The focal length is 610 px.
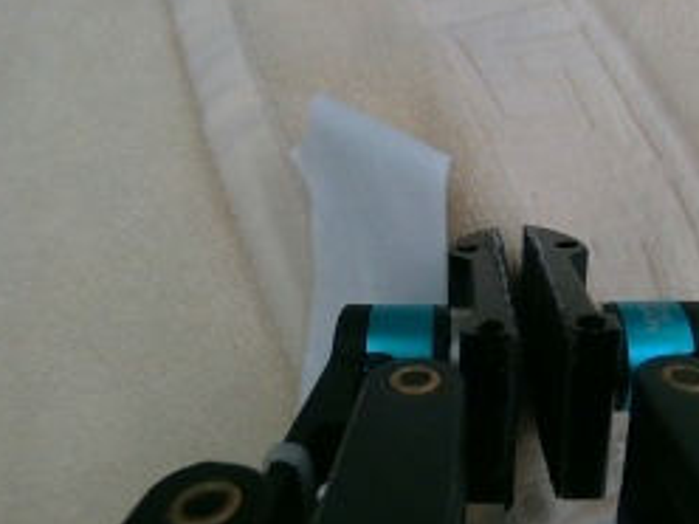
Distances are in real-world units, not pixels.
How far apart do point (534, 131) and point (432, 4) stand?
60 millimetres

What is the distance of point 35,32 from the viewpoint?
0.703 ft

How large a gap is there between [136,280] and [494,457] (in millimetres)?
117

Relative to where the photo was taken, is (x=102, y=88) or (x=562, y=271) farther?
(x=102, y=88)

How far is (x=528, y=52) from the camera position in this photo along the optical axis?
0.577 feet

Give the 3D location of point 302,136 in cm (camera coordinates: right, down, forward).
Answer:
(-1.2, -3.5, 17.6)

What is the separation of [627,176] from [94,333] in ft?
0.465

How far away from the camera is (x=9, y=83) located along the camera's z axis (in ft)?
0.675

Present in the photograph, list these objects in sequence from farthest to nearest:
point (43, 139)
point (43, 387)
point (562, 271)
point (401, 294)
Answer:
point (43, 139) → point (43, 387) → point (401, 294) → point (562, 271)

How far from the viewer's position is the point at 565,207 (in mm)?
150

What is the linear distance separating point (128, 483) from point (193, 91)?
4.46 inches

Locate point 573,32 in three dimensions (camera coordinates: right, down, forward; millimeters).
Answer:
(67, -69, 176)

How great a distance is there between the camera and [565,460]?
8.1cm

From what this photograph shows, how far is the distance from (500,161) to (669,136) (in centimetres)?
4.7

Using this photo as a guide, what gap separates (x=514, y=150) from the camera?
161 mm

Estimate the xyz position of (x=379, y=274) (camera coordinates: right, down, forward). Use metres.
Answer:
(0.007, 0.003, 0.144)

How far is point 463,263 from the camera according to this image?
4.44 inches

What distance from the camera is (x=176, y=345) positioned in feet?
0.523

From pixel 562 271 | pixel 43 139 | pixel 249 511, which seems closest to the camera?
pixel 249 511

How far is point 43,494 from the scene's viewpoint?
148 mm

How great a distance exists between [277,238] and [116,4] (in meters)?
0.112

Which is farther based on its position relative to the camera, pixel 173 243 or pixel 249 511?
pixel 173 243

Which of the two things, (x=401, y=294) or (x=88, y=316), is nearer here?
(x=401, y=294)
